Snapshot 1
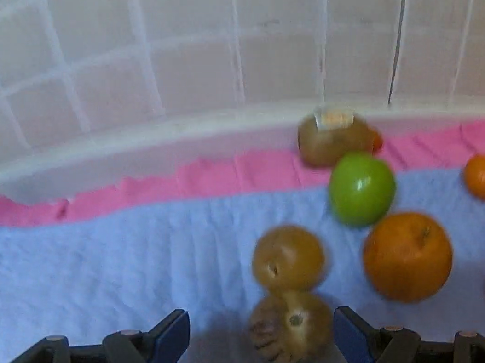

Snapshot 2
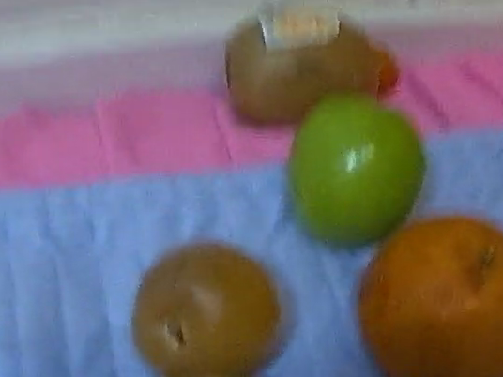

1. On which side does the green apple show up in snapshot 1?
Right.
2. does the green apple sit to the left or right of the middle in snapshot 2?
Right.
